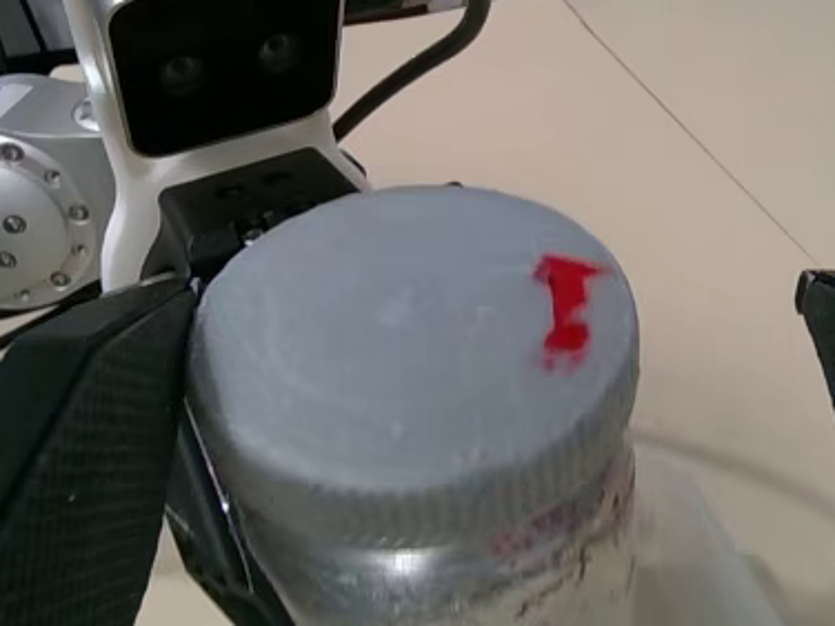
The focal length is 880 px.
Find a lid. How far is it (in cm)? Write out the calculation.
Position in the image: (414, 349)
Endpoints: (189, 365), (636, 365)
Apparent size = 636 - 189 = 447 px
Real size ≈ 4.8 cm
Distance = focal length * real size / apparent size = 880 * 4.8 / 447 = 9.4 cm
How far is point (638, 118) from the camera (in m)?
0.535
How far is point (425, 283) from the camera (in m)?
0.098
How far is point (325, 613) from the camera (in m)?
0.091
